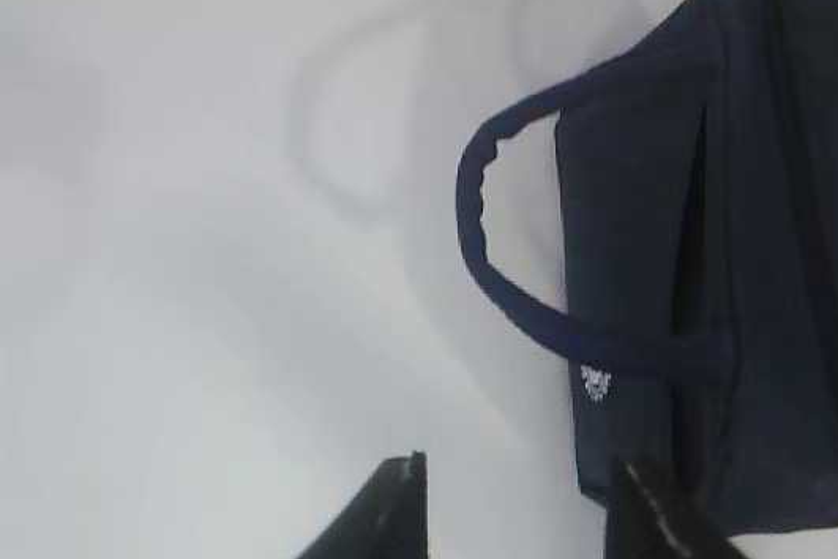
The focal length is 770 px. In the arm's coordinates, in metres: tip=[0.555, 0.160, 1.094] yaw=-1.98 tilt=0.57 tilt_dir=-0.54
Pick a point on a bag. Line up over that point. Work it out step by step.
Bag: at (774, 333)
Spot straight below the gripper: (462, 477)
Gap right in the image ≈ 0.104 m
Gap up in the image ≈ 0.053 m
Image right, in the arm's axes = (cos(yaw), sin(yaw)) = (cos(-1.98), sin(-1.98)) = (-0.398, -0.917)
Image up, in the arm's axes = (-sin(yaw), cos(yaw)) = (0.917, -0.398)
Move = gap right * image right + gap up * image up = 0.104 * (-0.398, -0.917) + 0.053 * (0.917, -0.398) = (0.007, -0.116) m
New position = tip + move = (0.555, 0.160) + (0.007, -0.116) = (0.562, 0.044) m
Length of the move = sqrt(0.007^2 + (-0.116)^2) = 0.116 m
Already lined up (within 0.02 m)? 0.116 >= 0.02, so no
